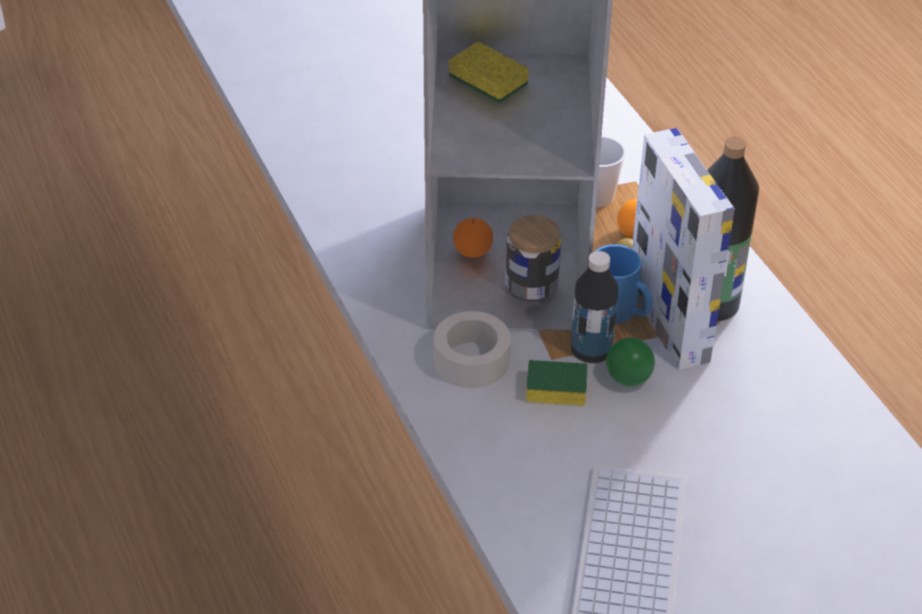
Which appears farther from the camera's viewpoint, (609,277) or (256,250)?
(256,250)

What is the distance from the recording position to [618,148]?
8.971 ft

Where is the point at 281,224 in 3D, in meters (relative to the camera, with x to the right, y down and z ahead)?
(-0.389, -0.178, 3.643)

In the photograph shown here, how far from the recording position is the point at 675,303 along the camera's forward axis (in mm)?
2442

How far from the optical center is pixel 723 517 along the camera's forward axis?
2291mm

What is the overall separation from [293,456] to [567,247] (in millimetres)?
782

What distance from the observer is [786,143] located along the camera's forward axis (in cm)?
386.1

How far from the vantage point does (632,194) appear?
9.138 ft

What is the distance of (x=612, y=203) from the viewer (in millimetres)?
2767

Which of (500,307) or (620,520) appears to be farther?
(500,307)

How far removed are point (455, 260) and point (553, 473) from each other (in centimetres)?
45.7

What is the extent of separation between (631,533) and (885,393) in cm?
120.8

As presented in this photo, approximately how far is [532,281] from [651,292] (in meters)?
0.181

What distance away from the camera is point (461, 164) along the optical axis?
235.5 centimetres

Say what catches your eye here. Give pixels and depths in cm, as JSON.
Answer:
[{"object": "box", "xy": [681, 246], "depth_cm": 237.1}, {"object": "bottle", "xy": [594, 311], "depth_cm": 242.7}]

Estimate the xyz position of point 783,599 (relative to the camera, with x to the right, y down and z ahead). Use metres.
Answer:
(0.421, 0.382, 2.193)

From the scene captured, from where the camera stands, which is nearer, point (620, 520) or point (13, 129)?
point (620, 520)

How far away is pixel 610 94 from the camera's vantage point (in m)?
2.986
